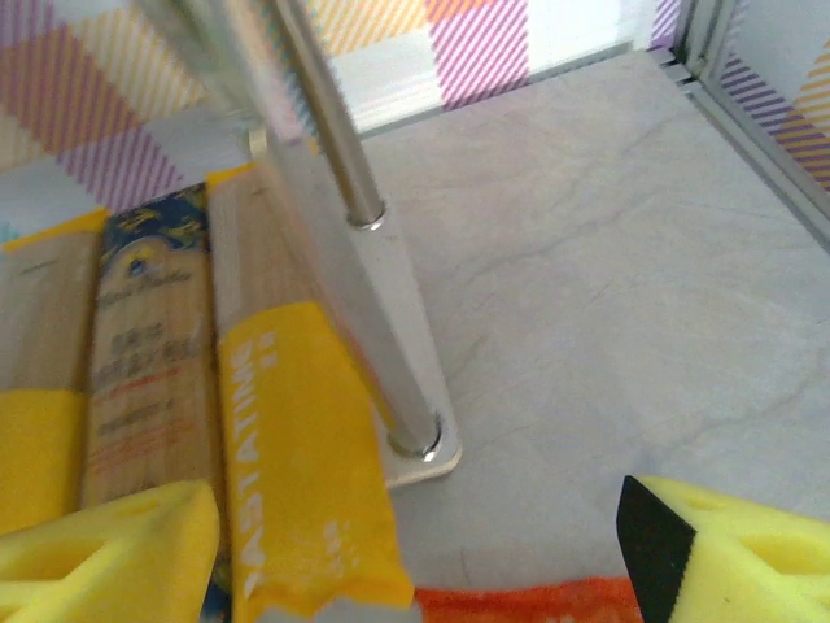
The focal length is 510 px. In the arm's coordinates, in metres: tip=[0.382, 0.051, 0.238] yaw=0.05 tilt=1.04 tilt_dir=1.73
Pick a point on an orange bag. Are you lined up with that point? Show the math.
Orange bag: at (598, 600)
Where the gripper would land if lowered straight down: (485, 591)
Error right in the picture ≈ 0.054 m
Error up in the picture ≈ -0.005 m
Picture right, in the arm's axes = (cos(yaw), sin(yaw)) = (cos(0.05), sin(0.05)) = (0.999, 0.050)
Picture up, in the arm's axes = (-sin(yaw), cos(yaw)) = (-0.050, 0.999)
Move = error right · picture right + error up · picture up = 0.054 · (0.999, 0.050) + (-0.005) · (-0.050, 0.999) = (0.054, -0.002) m
Target = tip + move = (0.382, 0.051) + (0.054, -0.002) = (0.436, 0.049) m
Distance to move = √(0.054² + (-0.002)²) = 0.054 m
Lined up (within 0.02 m)? 0.054 ≥ 0.02, so no
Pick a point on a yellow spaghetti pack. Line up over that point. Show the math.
Yellow spaghetti pack: at (313, 519)
Where the gripper would land if lowered straight down: (485, 591)
Error right in the picture ≈ -0.068 m
Error up in the picture ≈ 0.023 m
Picture right, in the arm's axes = (cos(yaw), sin(yaw)) = (cos(0.05), sin(0.05)) = (0.999, 0.050)
Picture up, in the arm's axes = (-sin(yaw), cos(yaw)) = (-0.050, 0.999)
Move = error right · picture right + error up · picture up = -0.068 · (0.999, 0.050) + 0.023 · (-0.050, 0.999) = (-0.069, 0.020) m
Target = tip + move = (0.382, 0.051) + (-0.069, 0.020) = (0.313, 0.071) m
Distance to move = √((-0.069)² + 0.020²) = 0.072 m
Lined up before the move (within 0.02 m)? 0.072 ≥ 0.02, so no
